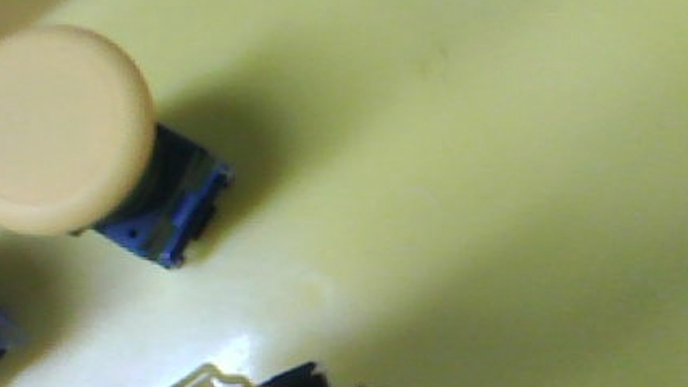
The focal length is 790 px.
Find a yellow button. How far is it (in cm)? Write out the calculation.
Position in the image: (52, 109)
Edge pixels: (50, 28), (50, 233)
Span in the image = 233 - 28 = 205 px
Actual span ≈ 3.8 cm
Depth = focal length · actual span / span in the image = 790 · 3.8 / 205 = 14.6 cm
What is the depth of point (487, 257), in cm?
20.2
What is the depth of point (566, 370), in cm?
19.6
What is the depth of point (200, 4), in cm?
22.4
